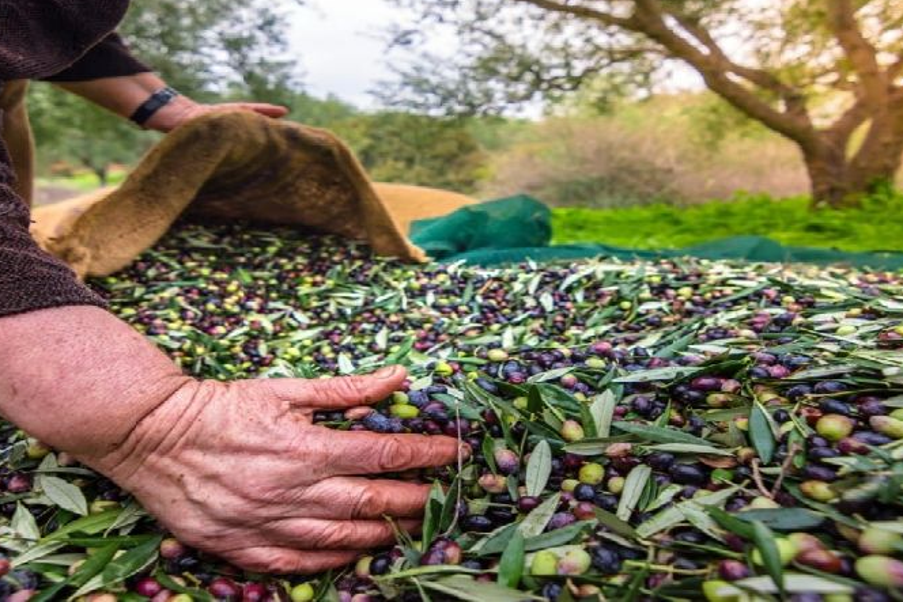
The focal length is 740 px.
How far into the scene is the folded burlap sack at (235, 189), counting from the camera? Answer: 1.4 meters
